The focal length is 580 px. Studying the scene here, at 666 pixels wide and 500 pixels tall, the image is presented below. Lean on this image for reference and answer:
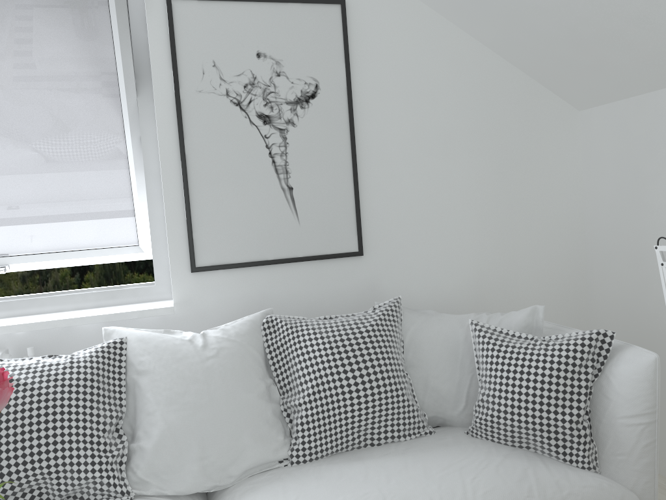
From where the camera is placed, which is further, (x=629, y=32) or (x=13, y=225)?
(x=13, y=225)

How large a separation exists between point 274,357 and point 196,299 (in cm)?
50

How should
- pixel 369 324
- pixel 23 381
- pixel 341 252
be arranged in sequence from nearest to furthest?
1. pixel 23 381
2. pixel 369 324
3. pixel 341 252

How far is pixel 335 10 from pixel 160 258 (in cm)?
126

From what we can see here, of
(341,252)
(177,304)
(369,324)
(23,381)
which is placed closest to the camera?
(23,381)

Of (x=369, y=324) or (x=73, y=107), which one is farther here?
(x=73, y=107)

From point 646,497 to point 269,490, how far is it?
1.09 meters

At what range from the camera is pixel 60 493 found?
1.66 meters

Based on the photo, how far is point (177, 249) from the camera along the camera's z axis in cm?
227

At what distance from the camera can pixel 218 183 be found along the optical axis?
2291 millimetres

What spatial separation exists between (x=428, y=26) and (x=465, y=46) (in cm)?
20

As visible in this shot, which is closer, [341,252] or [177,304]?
[177,304]

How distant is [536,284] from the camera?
2739 mm

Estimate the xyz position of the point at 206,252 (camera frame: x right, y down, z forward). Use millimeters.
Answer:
(-502, 12, 2290)

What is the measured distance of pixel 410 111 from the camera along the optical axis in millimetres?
2516

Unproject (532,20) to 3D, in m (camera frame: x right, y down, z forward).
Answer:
(0.79, -0.90, 2.28)

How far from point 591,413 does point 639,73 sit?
1370 millimetres

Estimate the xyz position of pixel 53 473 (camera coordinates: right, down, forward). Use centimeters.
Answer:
(-80, 64, 165)

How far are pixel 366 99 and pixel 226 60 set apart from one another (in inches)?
23.7

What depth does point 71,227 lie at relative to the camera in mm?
2577

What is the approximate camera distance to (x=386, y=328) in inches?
79.9

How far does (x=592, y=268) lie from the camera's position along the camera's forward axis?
278 cm

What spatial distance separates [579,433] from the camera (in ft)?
5.60
